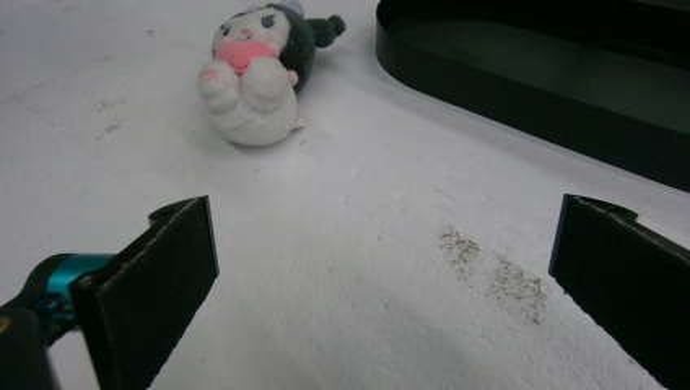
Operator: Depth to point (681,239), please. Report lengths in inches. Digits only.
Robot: 6.4
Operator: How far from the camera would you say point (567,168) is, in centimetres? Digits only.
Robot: 19.4
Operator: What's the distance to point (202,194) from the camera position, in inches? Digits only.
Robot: 7.4
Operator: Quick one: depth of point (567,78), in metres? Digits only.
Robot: 0.252
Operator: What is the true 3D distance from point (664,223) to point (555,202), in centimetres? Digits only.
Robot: 4.8
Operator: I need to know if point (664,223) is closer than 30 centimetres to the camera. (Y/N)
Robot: Y
